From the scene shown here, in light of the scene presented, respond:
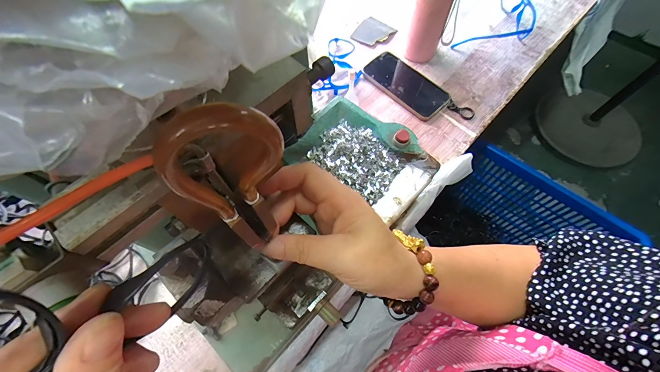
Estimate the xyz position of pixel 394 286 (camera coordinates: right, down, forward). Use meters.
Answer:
(0.049, 0.077, 0.223)

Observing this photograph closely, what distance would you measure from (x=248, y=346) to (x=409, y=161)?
30.6 centimetres

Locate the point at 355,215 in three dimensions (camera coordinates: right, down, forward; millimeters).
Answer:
(19, 22, 217)

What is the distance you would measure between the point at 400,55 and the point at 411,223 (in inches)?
13.36

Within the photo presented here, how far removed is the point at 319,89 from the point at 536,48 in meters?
0.450

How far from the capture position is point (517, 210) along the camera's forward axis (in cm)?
101.8

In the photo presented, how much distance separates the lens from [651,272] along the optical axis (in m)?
0.233

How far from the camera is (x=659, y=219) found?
127.1 centimetres

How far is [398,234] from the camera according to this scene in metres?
0.264

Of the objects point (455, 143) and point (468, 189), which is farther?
point (468, 189)

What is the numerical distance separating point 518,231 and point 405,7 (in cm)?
93.1

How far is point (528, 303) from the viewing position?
0.261 meters

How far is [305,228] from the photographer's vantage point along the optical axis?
248 mm

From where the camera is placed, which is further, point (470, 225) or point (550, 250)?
point (470, 225)

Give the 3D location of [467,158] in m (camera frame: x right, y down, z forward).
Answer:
(0.226, -0.045, 0.480)

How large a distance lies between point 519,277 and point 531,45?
1.781ft

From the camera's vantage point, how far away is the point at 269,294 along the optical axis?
0.936ft

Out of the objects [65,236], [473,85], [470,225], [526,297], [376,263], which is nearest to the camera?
[65,236]

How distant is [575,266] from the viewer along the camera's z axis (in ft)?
0.870

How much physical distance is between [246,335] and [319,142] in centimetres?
26.6

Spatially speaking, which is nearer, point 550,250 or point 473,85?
point 550,250

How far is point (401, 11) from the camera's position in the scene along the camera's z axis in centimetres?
56.6

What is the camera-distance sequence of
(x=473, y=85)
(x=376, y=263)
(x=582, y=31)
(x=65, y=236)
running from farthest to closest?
(x=582, y=31) > (x=473, y=85) > (x=376, y=263) > (x=65, y=236)
